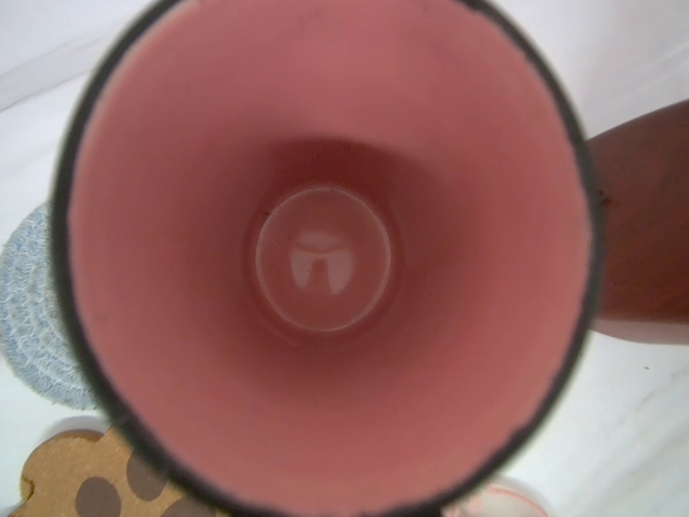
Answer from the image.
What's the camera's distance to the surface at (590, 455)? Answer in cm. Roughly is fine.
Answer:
Estimated at 17 cm.
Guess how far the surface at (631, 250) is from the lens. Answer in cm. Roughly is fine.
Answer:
14 cm, roughly.
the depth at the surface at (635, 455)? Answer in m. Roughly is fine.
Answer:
It's 0.18 m away.
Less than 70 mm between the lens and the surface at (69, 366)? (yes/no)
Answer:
No.
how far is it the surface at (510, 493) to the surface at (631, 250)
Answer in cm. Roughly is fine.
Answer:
I get 13 cm.
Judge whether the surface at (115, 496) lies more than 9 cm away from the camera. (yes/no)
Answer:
Yes.
